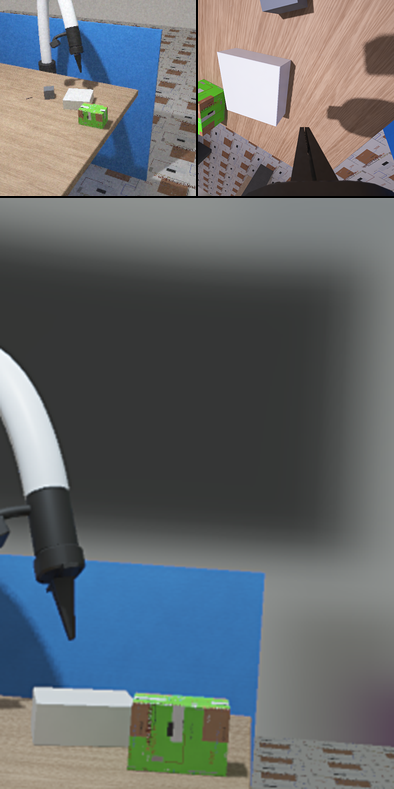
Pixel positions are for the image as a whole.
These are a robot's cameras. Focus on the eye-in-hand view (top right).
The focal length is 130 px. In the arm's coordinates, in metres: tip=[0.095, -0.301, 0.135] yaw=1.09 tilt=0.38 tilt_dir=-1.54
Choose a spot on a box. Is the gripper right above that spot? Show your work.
Box: pixel (255, 84)
Spot straight below the gripper: (319, 92)
Error right in the picture ≈ -0.088 m
Error up in the picture ≈ 0.020 m
Picture right, in the arm's axes = (cos(yaw), sin(yaw)) = (cos(1.09), sin(1.09)) = (0.462, 0.887)
Picture up, in the arm's axes = (-sin(yaw), cos(yaw)) = (-0.887, 0.462)
Move = error right × picture right + error up × picture up = -0.088 × (0.462, 0.887) + 0.020 × (-0.887, 0.462) = (-0.058, -0.069) m
Target = tip + move = (0.095, -0.301) + (-0.058, -0.069) = (0.037, -0.370) m
Length of the move = √((-0.058)² + (-0.069)²) = 0.090 m
Lined up (within 0.02 m)? 0.090 ≥ 0.02, so no
